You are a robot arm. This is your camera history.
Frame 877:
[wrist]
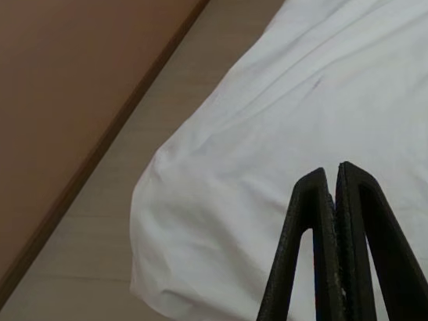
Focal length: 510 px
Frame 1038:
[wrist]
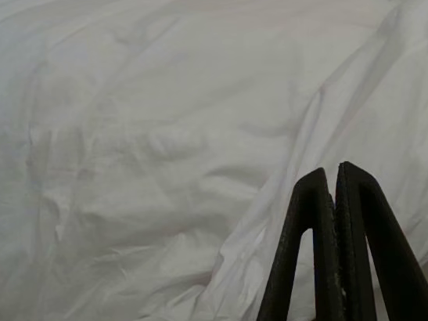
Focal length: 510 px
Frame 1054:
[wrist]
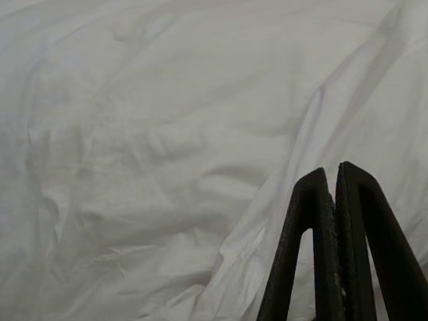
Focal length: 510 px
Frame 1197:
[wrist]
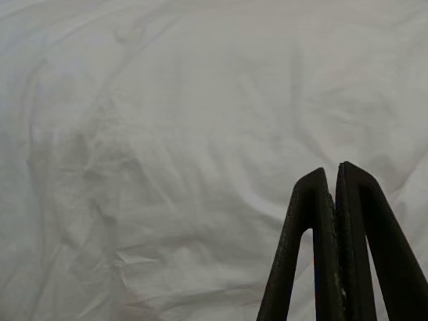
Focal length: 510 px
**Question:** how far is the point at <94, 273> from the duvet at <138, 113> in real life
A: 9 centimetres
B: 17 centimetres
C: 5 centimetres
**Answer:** B

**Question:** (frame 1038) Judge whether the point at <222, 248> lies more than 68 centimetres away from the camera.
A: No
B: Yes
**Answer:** A

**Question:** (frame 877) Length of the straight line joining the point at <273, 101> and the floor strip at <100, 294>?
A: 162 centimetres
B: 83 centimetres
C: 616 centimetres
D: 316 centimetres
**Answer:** B

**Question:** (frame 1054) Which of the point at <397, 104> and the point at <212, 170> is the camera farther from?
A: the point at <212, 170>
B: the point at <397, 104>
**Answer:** A

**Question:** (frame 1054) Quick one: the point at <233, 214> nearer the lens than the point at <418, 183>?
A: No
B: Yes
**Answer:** A

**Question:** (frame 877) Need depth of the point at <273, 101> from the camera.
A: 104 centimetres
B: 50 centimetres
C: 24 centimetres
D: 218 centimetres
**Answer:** B

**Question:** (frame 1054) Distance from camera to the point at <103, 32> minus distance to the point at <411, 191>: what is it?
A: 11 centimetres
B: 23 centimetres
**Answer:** B

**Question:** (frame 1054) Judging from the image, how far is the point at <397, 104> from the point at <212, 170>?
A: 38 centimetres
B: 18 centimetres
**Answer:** B

